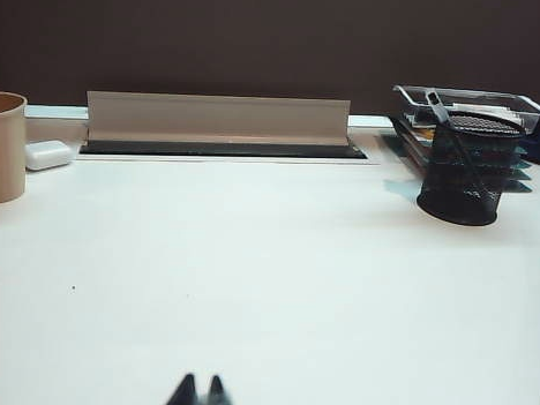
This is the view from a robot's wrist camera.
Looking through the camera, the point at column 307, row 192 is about 59.3 cm away.
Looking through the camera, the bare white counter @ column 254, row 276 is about 43.4 cm away.
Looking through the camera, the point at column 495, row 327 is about 40.3 cm away.
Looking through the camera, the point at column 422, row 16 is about 75.3 cm away.
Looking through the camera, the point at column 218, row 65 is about 73.5 cm away.
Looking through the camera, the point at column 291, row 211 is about 54.7 cm away.
